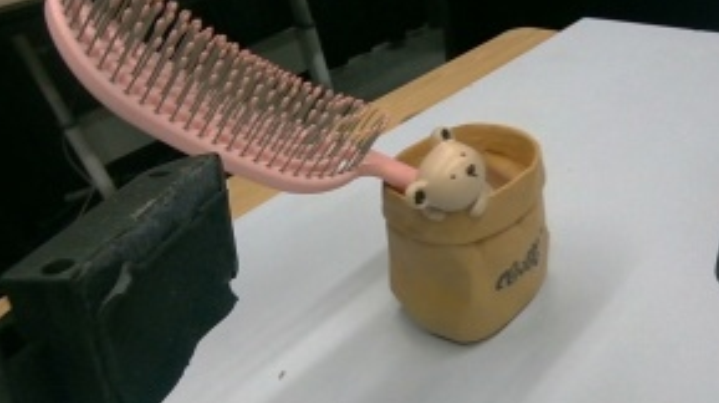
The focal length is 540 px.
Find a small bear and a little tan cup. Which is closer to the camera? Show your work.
Small bear: pixel (446, 172), depth ≈ 20.4 cm
Little tan cup: pixel (471, 232), depth ≈ 22.6 cm
Compare the depths: 20.4 < 22.6
Answer: small bear
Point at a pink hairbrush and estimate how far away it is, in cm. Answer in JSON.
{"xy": [205, 83], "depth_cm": 18.1}
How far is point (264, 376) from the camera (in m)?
0.264
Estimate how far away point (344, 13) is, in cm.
239.1
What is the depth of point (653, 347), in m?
0.244
